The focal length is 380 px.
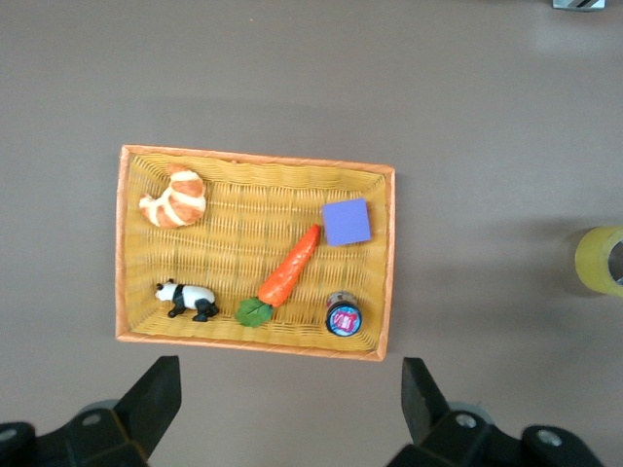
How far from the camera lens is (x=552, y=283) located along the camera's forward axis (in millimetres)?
612

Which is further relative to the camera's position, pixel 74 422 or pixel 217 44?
pixel 217 44

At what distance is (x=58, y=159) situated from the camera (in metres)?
0.596

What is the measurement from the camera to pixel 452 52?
0.597 meters

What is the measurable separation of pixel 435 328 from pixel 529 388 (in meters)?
0.188

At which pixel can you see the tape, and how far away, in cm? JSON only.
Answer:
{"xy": [602, 262], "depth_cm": 55.9}

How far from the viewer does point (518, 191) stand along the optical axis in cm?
60.6

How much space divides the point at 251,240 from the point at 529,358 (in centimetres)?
49.3

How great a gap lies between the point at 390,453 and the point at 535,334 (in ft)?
1.016

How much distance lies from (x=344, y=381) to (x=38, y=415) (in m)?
0.501

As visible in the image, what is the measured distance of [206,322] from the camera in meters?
0.581

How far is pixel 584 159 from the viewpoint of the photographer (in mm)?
605

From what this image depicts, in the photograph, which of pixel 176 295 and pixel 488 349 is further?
pixel 488 349

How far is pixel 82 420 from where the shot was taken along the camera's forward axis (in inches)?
4.06

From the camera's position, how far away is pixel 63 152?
0.596 m

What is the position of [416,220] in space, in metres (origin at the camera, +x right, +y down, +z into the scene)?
(0.163, -0.028, 0.605)

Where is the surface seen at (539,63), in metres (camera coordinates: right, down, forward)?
(0.361, -0.279, 0.599)

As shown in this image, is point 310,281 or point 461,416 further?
point 310,281
